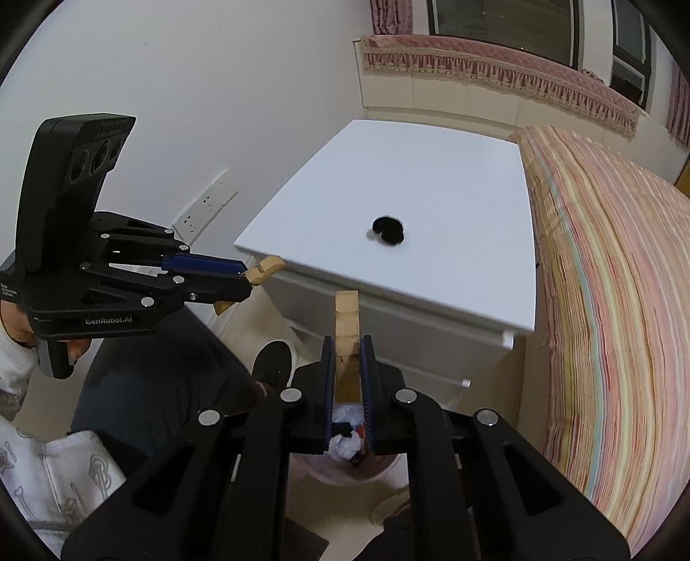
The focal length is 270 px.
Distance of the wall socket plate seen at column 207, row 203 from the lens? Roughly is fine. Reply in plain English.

The range from the camera to the wall socket plate seen at column 207, row 203 is 654 millimetres.

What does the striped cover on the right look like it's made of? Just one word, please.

Fabric

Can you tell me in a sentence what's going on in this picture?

A person is holding a black gripper device near a white table with a small black item on it, seen from above another gripper in a room with a striped cover on the right.

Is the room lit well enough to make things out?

Yes, the room is lit well enough to see things clearly.

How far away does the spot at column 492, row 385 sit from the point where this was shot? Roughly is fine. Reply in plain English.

The distance from the camera to the spot at column 492, row 385 is 579 millimetres.

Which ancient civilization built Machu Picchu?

The Inca

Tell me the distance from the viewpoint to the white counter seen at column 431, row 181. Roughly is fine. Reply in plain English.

The distance from the camera to the white counter seen at column 431, row 181 is 330 millimetres.

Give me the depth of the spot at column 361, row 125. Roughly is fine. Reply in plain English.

By my estimate, the spot at column 361, row 125 is 473 millimetres from the camera.

